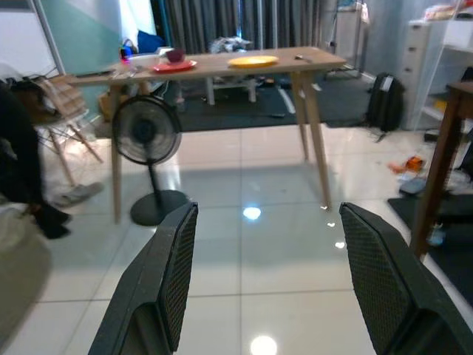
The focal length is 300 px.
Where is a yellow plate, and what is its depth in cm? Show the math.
Position in the image: (253, 61)
Endpoints: (227, 63), (278, 60)
Span in the image = sqrt((278 - 227)**2 + (63 - 60)**2) = 51 px
Real span ~ 18.6 cm
Distance = focal length * real span / span in the image = 300 * 18.6 / 51 = 109.4 cm
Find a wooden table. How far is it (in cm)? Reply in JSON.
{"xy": [310, 62], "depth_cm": 105.6}
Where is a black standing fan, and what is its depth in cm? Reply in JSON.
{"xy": [149, 144], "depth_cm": 127.8}
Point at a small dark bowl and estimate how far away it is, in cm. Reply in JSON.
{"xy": [176, 54], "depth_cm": 122.5}
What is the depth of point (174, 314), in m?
0.077
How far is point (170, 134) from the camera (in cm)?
129.5
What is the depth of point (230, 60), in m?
1.239
